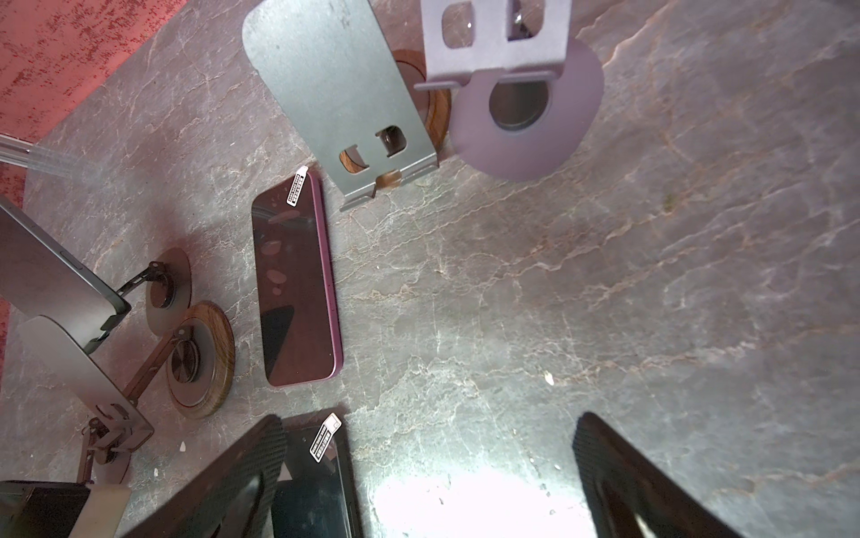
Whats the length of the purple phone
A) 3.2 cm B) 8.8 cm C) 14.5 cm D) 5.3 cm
C)
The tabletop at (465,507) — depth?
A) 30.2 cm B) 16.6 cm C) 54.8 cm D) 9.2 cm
B)
